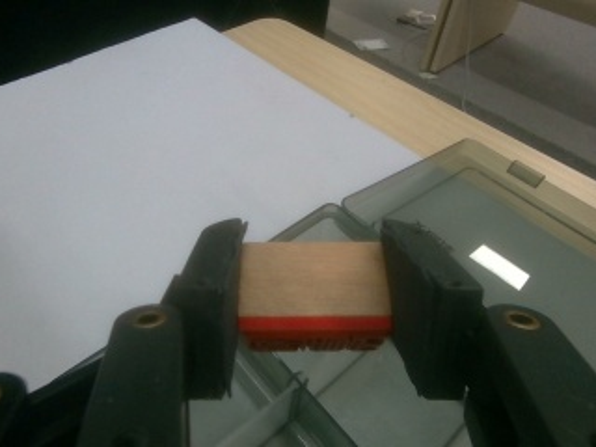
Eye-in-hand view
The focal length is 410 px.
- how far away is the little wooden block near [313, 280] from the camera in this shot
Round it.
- 9 cm
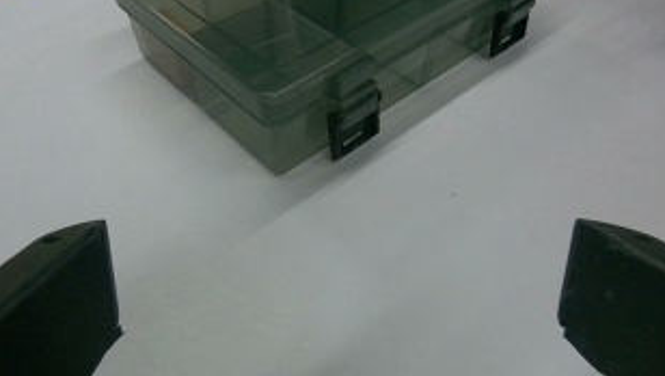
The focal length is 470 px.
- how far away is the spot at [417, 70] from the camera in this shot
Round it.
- 23 cm
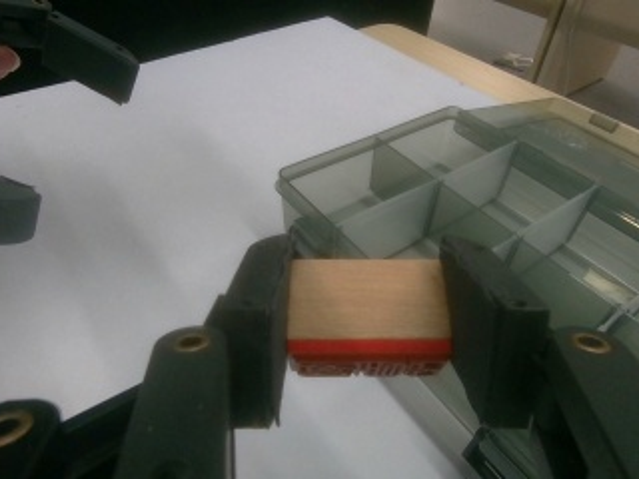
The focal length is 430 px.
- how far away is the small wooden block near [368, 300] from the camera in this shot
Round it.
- 9 cm
